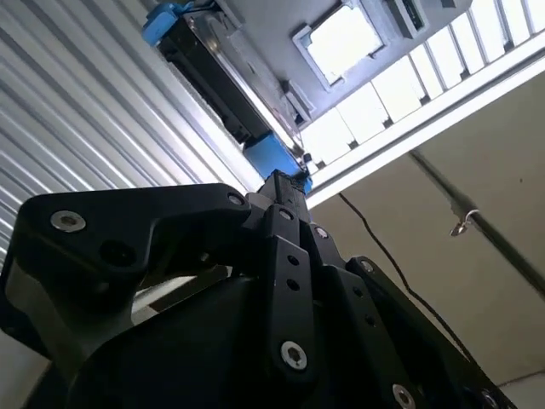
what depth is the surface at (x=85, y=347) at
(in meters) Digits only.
0.062
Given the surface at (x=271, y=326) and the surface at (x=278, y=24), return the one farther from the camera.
surface at (x=278, y=24)
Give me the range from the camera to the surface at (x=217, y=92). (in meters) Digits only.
0.168
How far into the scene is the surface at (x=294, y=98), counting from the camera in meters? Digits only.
0.309
